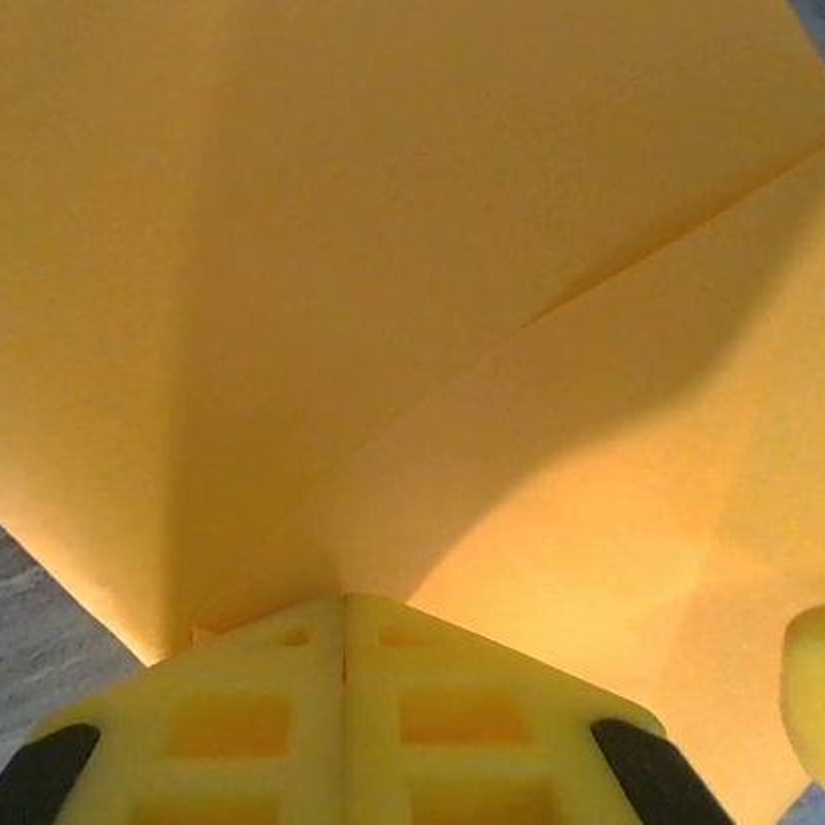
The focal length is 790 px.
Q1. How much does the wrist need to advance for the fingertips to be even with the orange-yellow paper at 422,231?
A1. 1.6 cm

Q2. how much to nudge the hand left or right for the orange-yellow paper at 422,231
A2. Right 0.9 cm

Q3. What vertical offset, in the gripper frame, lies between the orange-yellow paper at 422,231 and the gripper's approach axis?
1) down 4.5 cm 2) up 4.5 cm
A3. 2

